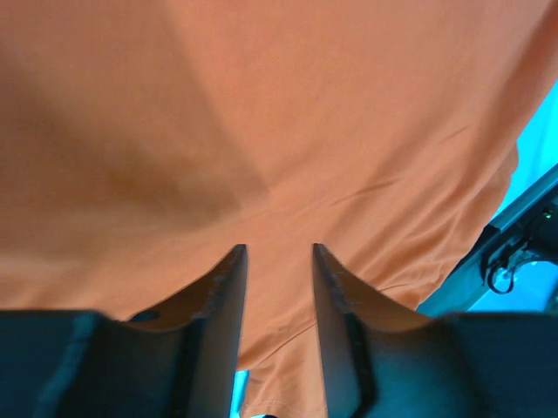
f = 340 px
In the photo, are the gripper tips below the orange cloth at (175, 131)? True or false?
true
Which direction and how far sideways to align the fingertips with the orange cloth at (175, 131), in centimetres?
3.9 centimetres to the left
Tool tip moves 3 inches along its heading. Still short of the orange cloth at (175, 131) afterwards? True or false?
false
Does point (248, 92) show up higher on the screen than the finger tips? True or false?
true
